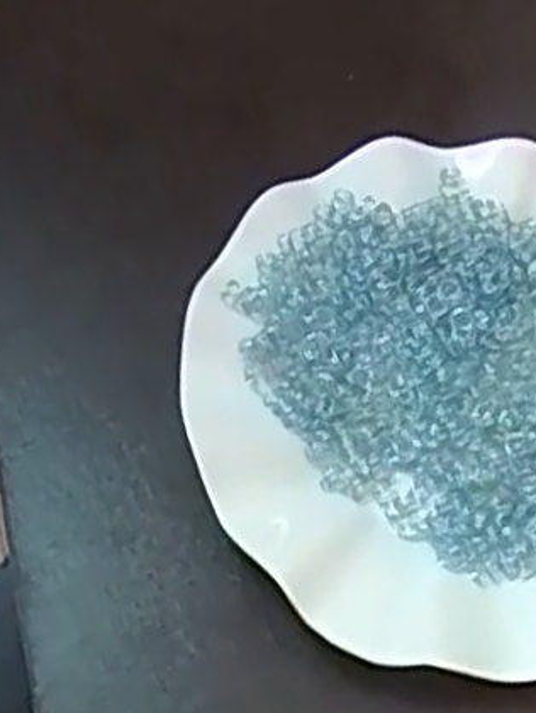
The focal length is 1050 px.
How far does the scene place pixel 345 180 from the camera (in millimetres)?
369

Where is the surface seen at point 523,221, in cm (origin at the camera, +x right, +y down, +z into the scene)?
(9.0, -4.7, 37.1)

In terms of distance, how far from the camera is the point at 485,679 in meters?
0.290

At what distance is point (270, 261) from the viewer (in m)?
0.351

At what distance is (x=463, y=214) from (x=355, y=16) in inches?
4.89

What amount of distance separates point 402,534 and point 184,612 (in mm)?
72

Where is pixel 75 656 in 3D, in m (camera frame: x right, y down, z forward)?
(-0.057, 0.089, 0.304)

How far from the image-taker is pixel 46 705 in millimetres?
300

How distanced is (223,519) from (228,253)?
93 mm

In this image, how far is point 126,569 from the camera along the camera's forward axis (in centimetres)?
31.2

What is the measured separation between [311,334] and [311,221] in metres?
0.041

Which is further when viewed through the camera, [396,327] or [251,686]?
[396,327]

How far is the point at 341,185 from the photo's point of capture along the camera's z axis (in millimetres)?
367

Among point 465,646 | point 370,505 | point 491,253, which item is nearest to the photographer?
point 465,646

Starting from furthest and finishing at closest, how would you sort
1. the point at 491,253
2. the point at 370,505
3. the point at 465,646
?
the point at 491,253, the point at 370,505, the point at 465,646

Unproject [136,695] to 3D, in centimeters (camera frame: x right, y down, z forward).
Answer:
(-3.8, 9.9, 30.0)

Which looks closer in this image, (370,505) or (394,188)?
(370,505)

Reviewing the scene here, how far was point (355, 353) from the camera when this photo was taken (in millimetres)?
347

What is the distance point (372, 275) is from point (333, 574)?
0.348 ft

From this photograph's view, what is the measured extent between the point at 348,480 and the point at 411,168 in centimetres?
11.5

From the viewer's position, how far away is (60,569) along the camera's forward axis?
316mm

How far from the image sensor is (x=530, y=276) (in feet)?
1.194

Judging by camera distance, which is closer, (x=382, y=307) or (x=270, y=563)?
(x=270, y=563)
